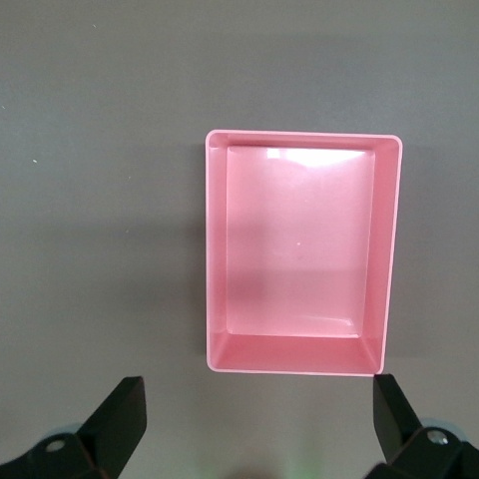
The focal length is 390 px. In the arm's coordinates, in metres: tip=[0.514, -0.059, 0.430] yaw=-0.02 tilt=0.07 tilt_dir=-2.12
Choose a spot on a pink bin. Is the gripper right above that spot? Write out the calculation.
Pink bin: pixel (302, 250)
Spot straight below the gripper: (284, 231)
Error right in the image ≈ 0.028 m
Error up in the image ≈ -0.030 m
Image right, in the arm's axes = (cos(yaw), sin(yaw)) = (cos(-0.02), sin(-0.02)) = (1.000, -0.020)
Image up, in the arm's axes = (-sin(yaw), cos(yaw)) = (0.020, 1.000)
Move = error right * image right + error up * image up = 0.028 * (1.000, -0.020) + (-0.030) * (0.020, 1.000) = (0.027, -0.031) m
Goal = tip + move = (0.514, -0.059) + (0.027, -0.031) = (0.541, -0.090) m
Length of the move = sqrt(0.027^2 + (-0.031)^2) = 0.041 m
Lined up (within 0.02 m)? 0.041 >= 0.02, so no
